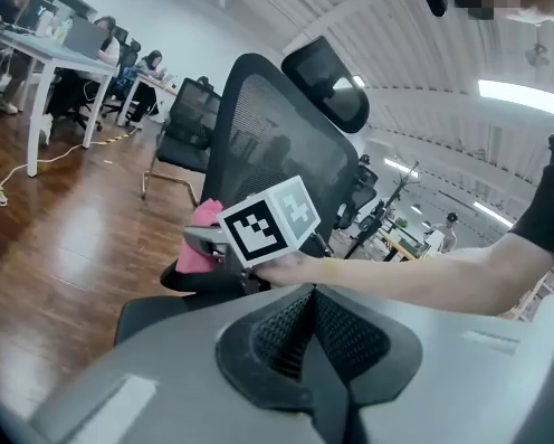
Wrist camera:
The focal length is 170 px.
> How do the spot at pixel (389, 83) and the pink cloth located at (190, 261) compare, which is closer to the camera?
The pink cloth located at (190, 261).
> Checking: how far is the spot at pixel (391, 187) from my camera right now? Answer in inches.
Around 164.5 inches.
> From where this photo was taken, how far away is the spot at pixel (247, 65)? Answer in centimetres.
Around 25.9 centimetres.
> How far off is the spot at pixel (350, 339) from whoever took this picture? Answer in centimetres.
It's roughly 7.3 centimetres from the lens.
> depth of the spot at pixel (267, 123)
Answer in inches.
13.2 inches.
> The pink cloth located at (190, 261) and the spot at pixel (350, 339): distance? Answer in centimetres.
Around 24.3 centimetres.
